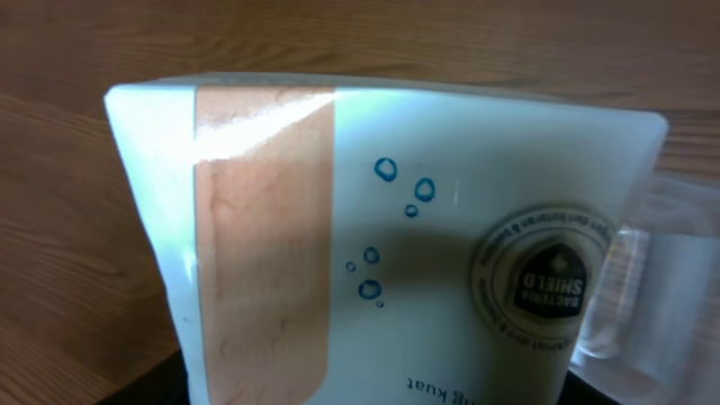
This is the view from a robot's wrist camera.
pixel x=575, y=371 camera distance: 274mm
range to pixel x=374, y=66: 352mm
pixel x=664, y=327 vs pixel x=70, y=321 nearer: Pixel x=664, y=327
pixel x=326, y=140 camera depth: 55mm
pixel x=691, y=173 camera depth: 266mm
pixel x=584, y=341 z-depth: 273mm
